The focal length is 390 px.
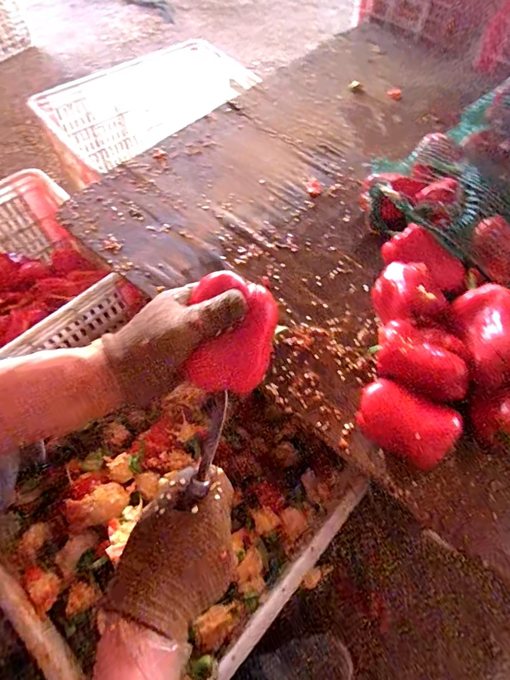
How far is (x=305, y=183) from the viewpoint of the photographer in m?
0.70

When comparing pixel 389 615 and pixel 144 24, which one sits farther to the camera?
pixel 144 24

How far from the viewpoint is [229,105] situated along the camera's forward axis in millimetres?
798

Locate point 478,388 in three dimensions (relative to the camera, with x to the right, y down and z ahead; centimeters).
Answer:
(27.5, 5.8, 47.0)

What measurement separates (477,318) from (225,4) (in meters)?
2.13

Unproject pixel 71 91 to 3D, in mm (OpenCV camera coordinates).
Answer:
(-451, -615, 933)

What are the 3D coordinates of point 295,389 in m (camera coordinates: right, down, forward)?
(0.055, 0.064, 0.530)

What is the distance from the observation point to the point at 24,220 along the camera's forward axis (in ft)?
2.79

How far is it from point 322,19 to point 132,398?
2177 mm

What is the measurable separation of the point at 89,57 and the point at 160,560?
6.236ft

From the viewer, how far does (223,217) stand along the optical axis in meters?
0.66

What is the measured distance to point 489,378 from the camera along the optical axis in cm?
46.8

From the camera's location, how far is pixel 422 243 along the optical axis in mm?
563

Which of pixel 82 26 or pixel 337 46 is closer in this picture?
pixel 337 46

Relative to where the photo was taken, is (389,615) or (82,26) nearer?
(389,615)

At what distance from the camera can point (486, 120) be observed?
66.0 cm

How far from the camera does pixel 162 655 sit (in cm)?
29.9

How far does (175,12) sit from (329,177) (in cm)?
159.4

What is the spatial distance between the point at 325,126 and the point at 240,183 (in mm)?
254

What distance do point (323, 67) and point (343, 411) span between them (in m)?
0.83

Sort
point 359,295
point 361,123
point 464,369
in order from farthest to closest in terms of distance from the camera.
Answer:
1. point 361,123
2. point 359,295
3. point 464,369

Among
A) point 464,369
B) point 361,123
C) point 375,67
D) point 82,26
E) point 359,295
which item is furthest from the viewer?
point 82,26

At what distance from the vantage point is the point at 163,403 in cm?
64.0
